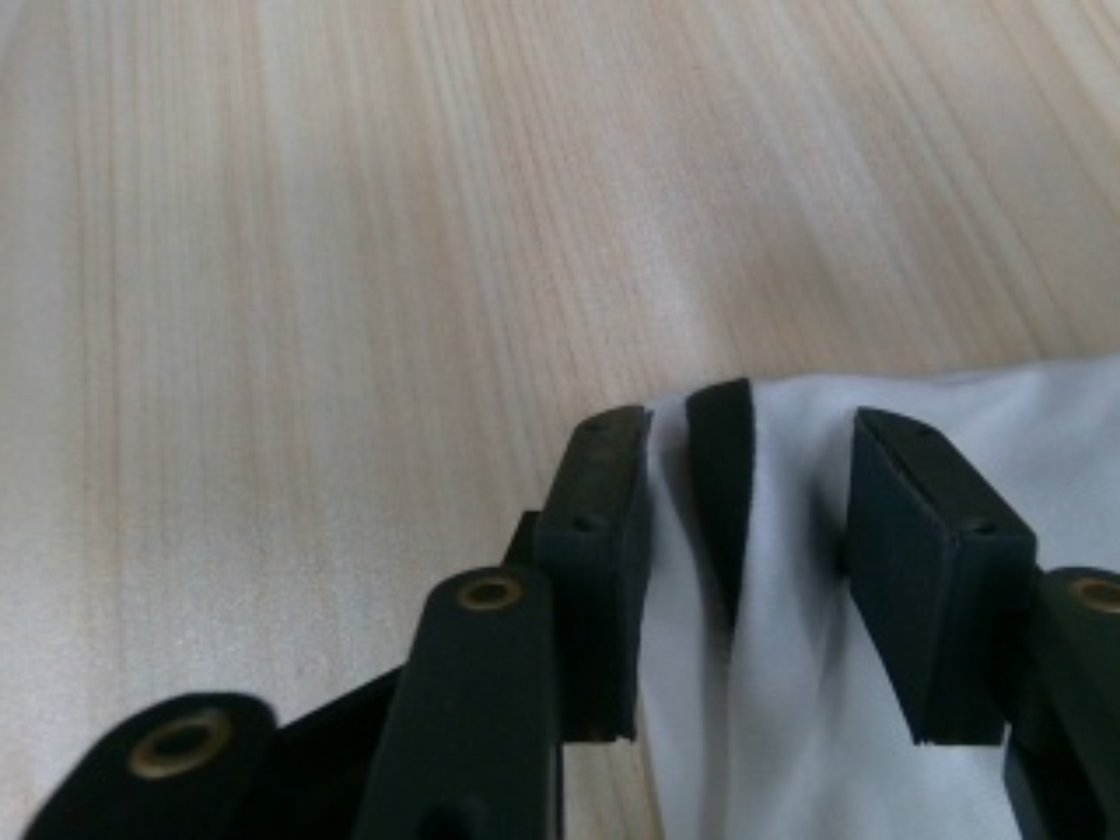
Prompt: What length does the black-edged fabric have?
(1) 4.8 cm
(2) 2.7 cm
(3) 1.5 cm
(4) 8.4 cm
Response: 2

